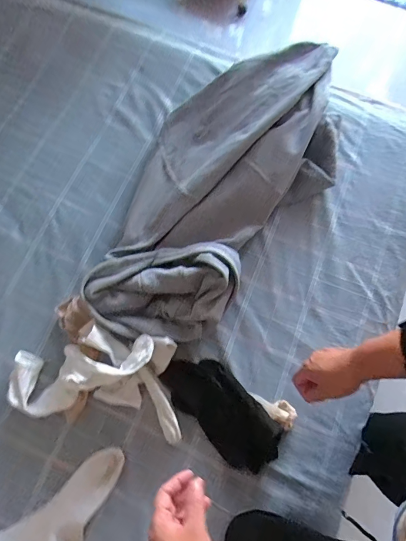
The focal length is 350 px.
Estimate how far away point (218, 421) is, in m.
0.648
